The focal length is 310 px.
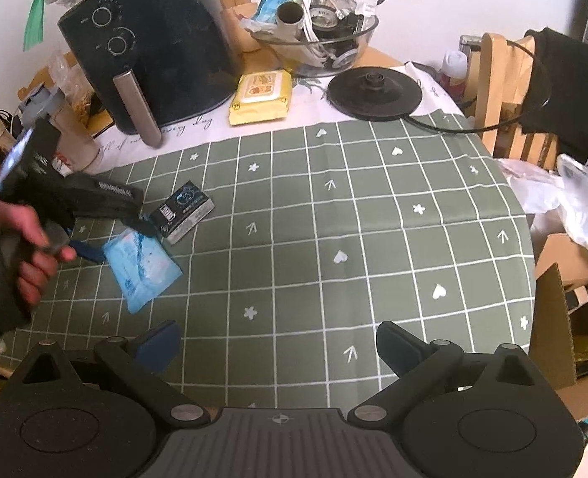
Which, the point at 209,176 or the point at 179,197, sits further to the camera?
the point at 209,176

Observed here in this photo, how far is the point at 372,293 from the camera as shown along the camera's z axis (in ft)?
0.986

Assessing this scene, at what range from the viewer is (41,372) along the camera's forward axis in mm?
62

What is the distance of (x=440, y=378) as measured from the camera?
7.0 cm

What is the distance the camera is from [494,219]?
0.315m

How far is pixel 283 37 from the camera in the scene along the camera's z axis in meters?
0.391

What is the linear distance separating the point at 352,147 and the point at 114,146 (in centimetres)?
44.3

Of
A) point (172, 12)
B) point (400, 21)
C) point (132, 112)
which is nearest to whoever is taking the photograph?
point (172, 12)

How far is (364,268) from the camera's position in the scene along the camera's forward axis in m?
0.315

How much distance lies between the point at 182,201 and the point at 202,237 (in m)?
0.051

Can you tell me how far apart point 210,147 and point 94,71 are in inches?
9.76

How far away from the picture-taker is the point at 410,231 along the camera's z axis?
32.8cm

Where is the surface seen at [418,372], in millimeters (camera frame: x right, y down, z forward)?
(34, 35, 74)

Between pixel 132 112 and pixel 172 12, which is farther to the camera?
pixel 132 112

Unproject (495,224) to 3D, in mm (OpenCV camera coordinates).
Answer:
(237, -19, 312)

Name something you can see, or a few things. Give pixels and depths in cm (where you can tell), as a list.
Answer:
- yellow wipes pack (261,98): 43.7 cm
- blue pack (142,267): 33.8 cm
- black box (184,211): 35.9 cm
- black air fryer (151,42): 35.7 cm
- cardboard box (555,334)

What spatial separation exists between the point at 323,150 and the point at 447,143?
0.579 feet

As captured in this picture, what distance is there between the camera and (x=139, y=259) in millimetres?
345
